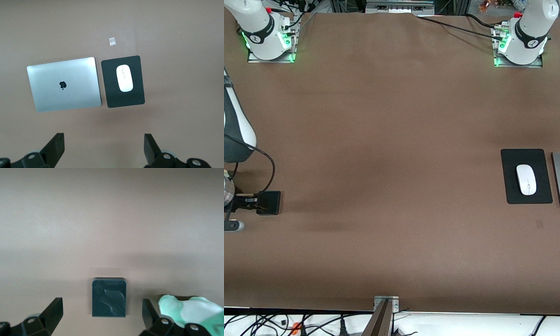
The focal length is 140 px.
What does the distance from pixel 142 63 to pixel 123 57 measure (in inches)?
3.17

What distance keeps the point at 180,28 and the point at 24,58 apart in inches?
26.40

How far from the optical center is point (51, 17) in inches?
21.99

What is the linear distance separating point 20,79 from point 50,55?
0.182 metres

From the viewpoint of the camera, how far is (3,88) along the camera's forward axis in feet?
2.048

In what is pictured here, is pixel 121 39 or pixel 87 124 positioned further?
pixel 87 124

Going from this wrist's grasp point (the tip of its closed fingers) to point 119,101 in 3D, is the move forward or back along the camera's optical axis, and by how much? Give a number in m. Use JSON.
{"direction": "forward", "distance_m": 0.430}

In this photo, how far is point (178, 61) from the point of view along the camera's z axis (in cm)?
55.2

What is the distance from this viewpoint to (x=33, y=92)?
608 millimetres

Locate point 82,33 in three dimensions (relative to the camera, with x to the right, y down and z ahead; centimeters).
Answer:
(-12.7, -21.6, 56.1)

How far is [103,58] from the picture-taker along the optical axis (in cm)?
57.1

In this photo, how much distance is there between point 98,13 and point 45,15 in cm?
22.4

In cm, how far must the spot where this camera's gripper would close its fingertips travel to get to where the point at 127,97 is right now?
43.0

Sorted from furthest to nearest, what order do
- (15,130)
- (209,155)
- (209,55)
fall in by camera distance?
1. (15,130)
2. (209,155)
3. (209,55)

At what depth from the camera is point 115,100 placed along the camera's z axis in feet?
1.951

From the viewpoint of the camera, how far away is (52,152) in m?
0.123

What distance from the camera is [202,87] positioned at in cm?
56.2

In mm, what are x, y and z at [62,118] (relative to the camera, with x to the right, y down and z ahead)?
(-234, 151, 625)

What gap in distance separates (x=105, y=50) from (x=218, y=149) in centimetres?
65.6

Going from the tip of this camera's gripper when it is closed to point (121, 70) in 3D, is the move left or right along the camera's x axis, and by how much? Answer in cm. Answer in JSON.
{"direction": "right", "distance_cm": 4.6}

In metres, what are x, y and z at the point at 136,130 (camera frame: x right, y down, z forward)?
(0.106, 0.200, 0.609)

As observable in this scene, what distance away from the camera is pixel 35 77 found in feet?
1.950

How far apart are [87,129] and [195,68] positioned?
0.540 m

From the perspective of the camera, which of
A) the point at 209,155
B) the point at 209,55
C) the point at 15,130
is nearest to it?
the point at 209,55

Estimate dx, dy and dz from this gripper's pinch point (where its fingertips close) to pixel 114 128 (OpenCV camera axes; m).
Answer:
(0.016, 0.132, 0.451)
